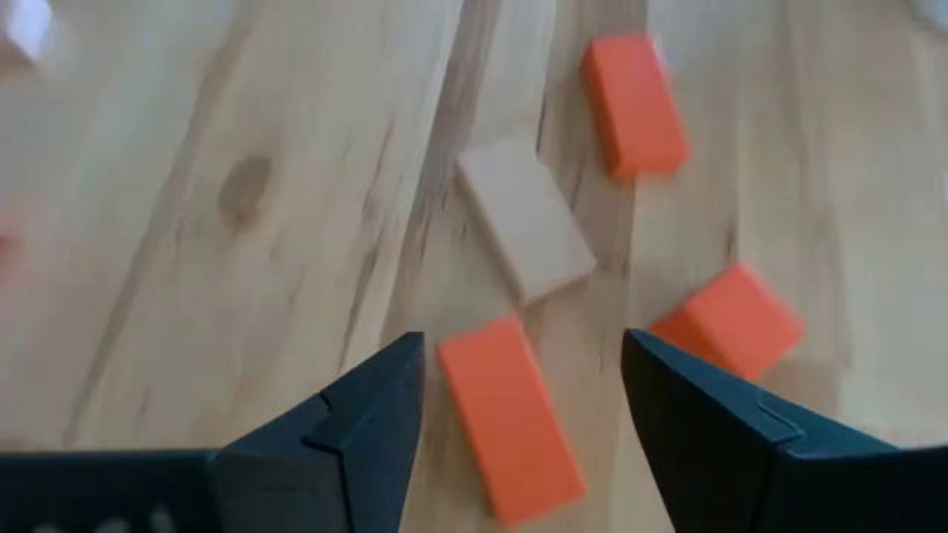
If this picture were rotated 90 degrees clockwise, which of the red bar or the wooden block at pixel column 526, row 222 would be further left?
the red bar

With y pointing up, when moving the mouse from the wooden block at pixel column 526, row 222 to the red bar, is the vertical offset positive or negative?
negative

